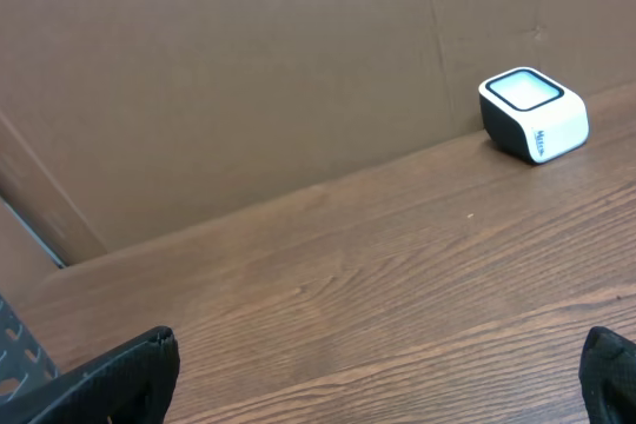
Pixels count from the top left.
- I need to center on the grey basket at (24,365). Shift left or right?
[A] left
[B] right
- A
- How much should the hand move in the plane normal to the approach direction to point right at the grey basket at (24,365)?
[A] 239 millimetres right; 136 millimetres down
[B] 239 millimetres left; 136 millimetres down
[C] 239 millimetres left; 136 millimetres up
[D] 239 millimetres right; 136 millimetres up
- B
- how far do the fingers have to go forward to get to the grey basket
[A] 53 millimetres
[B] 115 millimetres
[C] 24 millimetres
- B
